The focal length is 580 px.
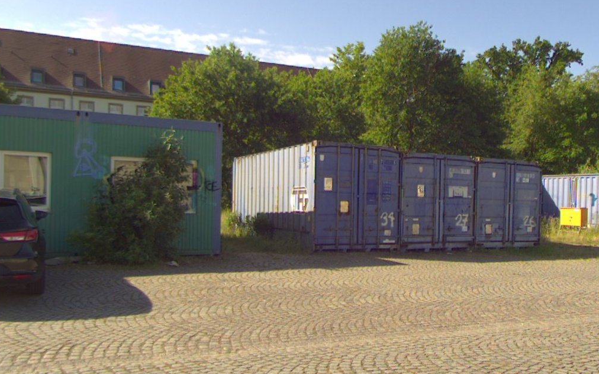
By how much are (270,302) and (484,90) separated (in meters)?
39.4

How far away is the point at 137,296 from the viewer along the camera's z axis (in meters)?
8.27

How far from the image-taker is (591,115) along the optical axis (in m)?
45.2

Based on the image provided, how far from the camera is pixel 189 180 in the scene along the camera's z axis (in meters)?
13.6

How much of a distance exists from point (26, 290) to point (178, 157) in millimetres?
5521

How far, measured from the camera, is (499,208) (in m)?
16.8

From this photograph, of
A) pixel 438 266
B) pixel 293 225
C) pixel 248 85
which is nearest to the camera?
pixel 438 266

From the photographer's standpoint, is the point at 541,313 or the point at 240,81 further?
the point at 240,81

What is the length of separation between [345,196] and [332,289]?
5726mm

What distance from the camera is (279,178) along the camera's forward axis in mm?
16389

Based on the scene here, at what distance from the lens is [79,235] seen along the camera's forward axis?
1166cm

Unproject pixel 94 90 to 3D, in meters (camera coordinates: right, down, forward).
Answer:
(-22.22, -10.05, 65.93)

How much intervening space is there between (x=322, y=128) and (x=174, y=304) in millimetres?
28860

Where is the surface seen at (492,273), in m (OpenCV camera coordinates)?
(3.75, 1.61, 11.00)

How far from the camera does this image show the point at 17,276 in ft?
25.2

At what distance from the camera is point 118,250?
1156 centimetres

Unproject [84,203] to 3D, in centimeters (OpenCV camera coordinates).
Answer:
(-438, 33, 1234)

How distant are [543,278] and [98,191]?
29.6 ft

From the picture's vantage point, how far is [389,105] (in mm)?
39374

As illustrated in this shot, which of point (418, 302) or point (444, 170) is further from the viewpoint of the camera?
point (444, 170)

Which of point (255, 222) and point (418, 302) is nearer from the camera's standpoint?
point (418, 302)

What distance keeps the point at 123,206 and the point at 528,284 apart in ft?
26.2

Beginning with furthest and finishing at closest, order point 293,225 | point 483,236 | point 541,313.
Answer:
point 483,236
point 293,225
point 541,313
